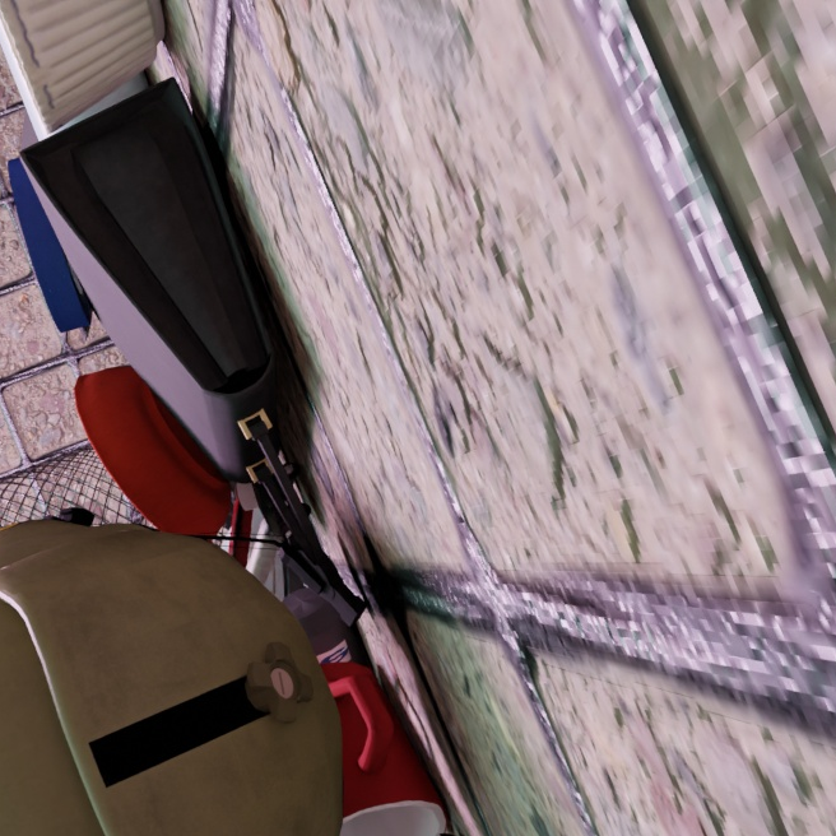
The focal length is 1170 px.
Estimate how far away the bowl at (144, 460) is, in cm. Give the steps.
Edge pixels: (84, 374), (216, 534)
Real span ≈ 11.8 cm
Span in pixels = sqrt((216 - 84)^2 + (534 - 374)^2) = 207 px
Depth = focal length * real span / span in pixels = 1170 * 11.8 / 207 = 66.7 cm
